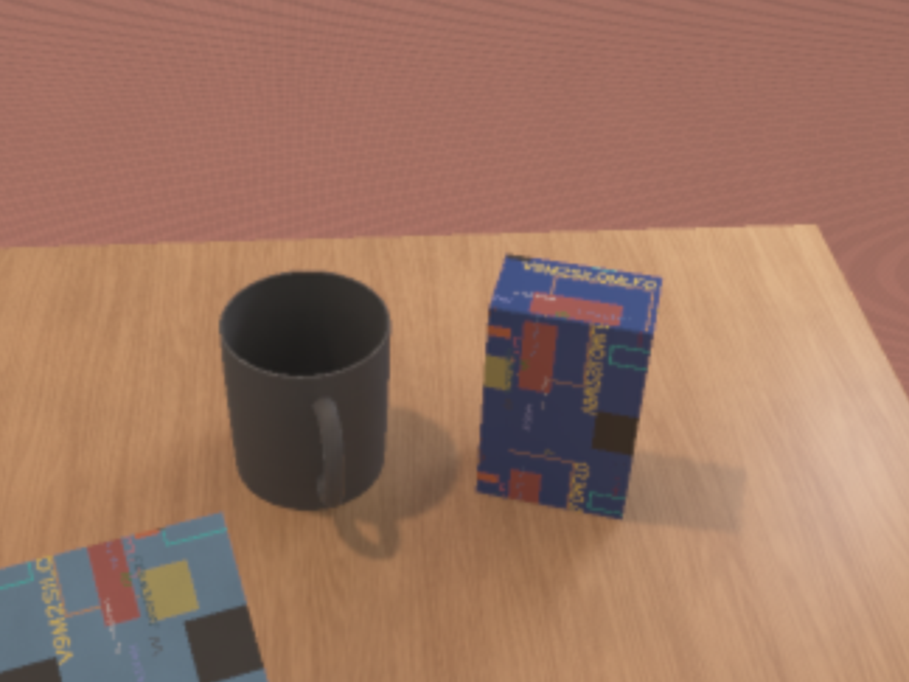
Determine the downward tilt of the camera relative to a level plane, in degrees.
40°
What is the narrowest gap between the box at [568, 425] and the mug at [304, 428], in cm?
4.8 centimeters
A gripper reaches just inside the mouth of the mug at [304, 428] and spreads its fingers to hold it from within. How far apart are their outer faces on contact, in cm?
8.0 centimeters
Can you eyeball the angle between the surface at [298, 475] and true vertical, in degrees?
2°
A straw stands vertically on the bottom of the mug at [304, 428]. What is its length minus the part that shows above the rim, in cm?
8.3 centimeters
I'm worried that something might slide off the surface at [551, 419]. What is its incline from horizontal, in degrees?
90°
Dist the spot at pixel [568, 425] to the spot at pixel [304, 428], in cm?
12.6 centimeters
